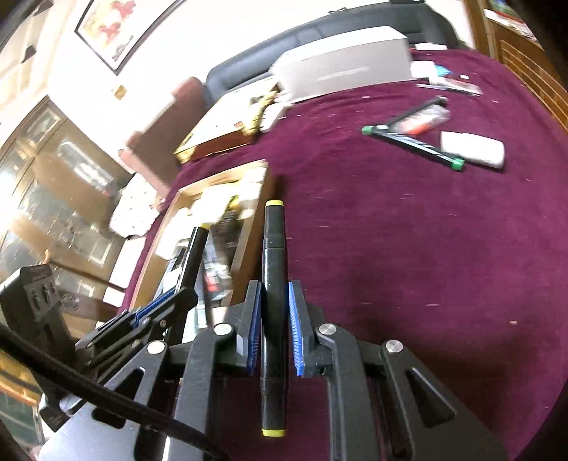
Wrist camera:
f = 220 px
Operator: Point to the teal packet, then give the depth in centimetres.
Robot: I can't spot any teal packet.
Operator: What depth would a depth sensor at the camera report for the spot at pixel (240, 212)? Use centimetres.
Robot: 26.7 centimeters.
